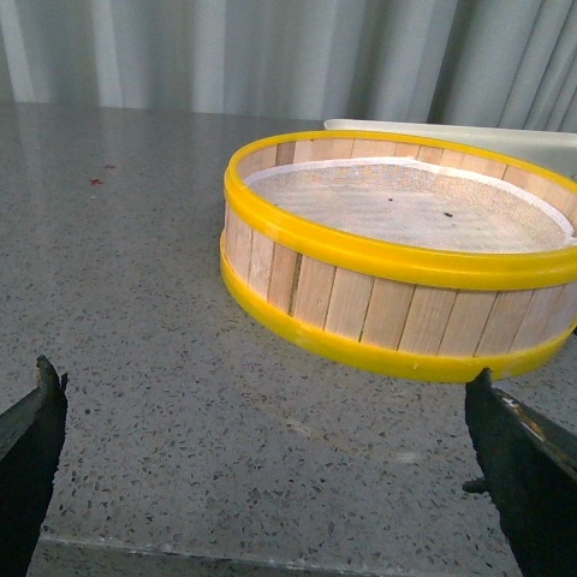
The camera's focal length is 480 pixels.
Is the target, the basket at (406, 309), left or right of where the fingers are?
Right, no doubt.

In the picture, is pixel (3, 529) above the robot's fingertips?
No.

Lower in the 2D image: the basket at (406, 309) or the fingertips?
The fingertips are lower in the 2D image.

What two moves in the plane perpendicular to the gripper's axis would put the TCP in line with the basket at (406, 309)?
Move the gripper 7.4 centimetres right and 4.1 centimetres down.

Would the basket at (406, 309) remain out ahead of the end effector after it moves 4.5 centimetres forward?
yes

